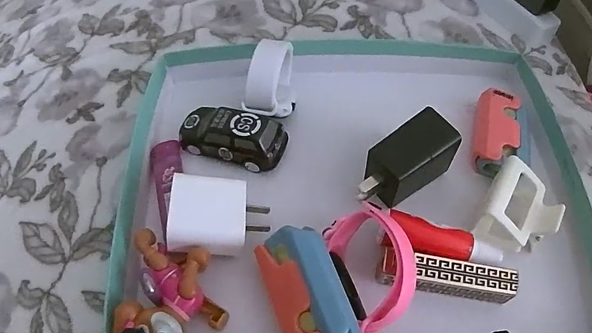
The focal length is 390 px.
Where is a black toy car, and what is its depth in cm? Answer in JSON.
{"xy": [236, 138], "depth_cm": 23.0}
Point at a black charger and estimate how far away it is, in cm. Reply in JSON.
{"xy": [411, 154], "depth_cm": 20.9}
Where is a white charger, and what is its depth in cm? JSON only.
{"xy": [207, 214], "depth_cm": 20.0}
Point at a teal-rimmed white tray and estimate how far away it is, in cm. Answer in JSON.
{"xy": [564, 160], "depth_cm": 23.3}
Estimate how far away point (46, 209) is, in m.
0.242
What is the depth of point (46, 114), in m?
0.284
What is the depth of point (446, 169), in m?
0.240
